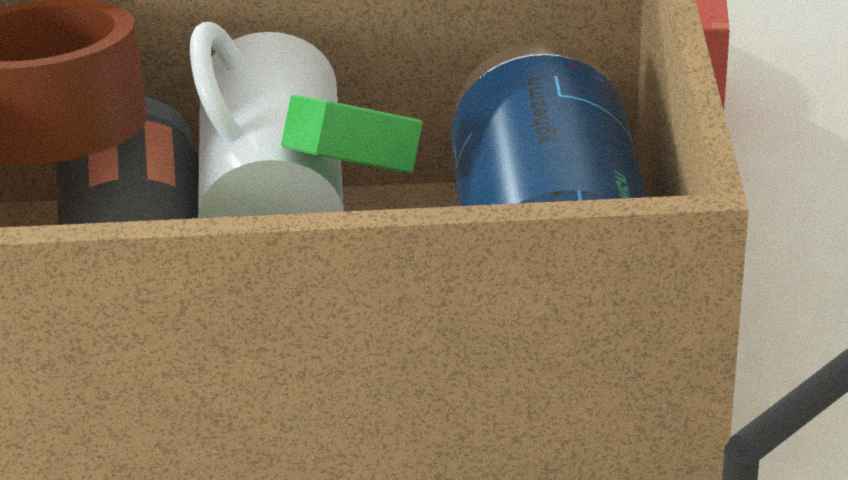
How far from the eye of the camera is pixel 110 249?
109.3 cm

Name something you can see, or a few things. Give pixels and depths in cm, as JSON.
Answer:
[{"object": "block", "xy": [351, 133], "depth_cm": 119.7}]

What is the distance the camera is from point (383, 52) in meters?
1.340

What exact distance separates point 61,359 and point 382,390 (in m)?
0.140

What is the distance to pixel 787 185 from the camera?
54.87 inches

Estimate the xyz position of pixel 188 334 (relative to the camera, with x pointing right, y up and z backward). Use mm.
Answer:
(-101, -41, -1124)

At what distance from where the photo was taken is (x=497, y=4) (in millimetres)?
1325

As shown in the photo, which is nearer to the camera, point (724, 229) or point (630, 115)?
point (724, 229)

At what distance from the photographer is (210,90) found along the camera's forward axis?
4.010 feet

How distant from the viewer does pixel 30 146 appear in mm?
1213

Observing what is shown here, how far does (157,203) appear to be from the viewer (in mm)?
1248

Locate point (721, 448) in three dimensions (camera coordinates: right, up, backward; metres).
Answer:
(0.134, -0.094, -1.184)

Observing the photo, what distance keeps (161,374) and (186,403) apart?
0.020 m

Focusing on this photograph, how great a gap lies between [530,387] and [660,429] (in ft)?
0.215

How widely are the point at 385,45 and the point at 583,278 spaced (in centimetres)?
26.3

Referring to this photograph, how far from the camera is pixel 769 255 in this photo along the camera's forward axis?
134.8 centimetres

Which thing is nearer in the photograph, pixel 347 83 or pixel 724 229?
pixel 724 229

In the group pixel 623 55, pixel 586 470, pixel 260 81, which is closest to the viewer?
pixel 586 470
